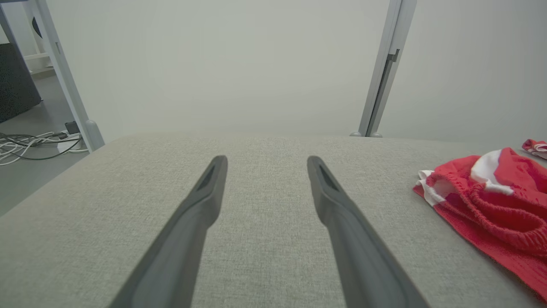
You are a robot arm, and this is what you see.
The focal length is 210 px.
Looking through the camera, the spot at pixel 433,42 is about 567 millimeters away.
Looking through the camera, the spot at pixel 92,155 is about 368 millimeters away.
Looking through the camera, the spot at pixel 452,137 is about 708 millimeters away.
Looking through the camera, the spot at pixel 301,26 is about 575 millimeters away.
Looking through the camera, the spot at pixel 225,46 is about 618 millimeters away.
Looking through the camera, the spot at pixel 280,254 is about 191 millimeters away.
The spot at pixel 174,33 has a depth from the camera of 611 millimeters.
